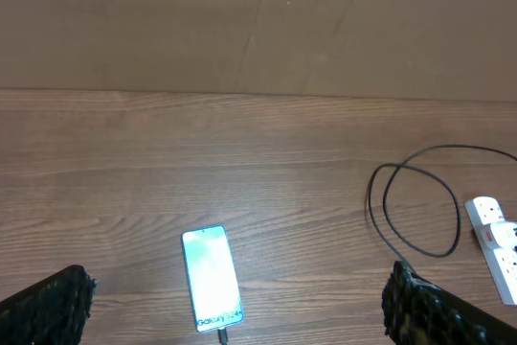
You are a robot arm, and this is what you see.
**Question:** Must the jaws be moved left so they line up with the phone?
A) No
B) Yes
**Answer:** B) Yes

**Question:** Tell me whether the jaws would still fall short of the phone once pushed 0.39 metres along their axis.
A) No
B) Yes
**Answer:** A) No

